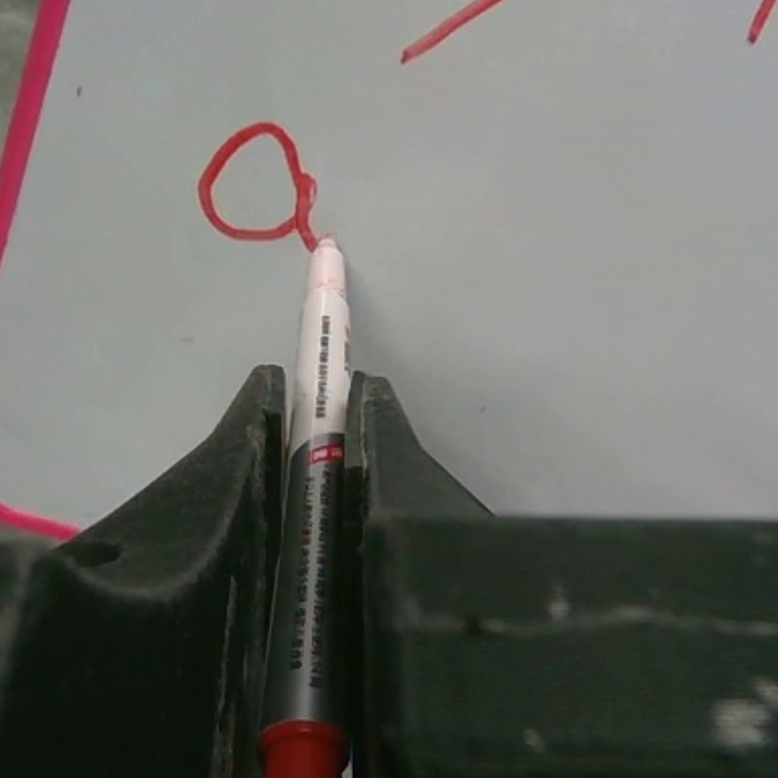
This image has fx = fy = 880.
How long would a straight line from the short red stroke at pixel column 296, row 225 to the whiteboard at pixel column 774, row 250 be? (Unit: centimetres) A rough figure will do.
12 centimetres

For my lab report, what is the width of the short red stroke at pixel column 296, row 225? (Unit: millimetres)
27 millimetres

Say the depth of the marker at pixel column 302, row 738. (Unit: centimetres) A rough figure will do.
9 centimetres

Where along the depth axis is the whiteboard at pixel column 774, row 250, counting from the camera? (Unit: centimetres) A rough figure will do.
21 centimetres

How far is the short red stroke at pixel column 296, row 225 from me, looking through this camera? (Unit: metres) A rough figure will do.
0.21 metres

